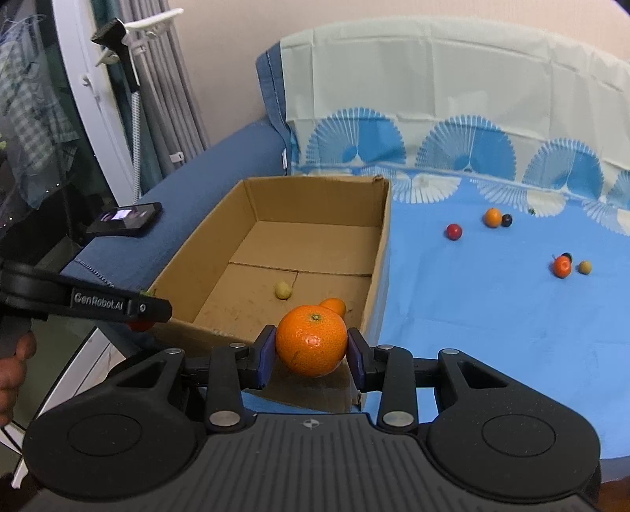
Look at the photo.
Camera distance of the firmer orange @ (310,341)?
~12.3 cm
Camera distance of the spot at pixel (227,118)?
~104.3 cm
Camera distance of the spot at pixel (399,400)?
~6.5 cm
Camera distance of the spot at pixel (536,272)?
~41.8 cm
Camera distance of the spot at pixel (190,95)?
~97.2 cm
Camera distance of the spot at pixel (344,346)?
~12.9 cm
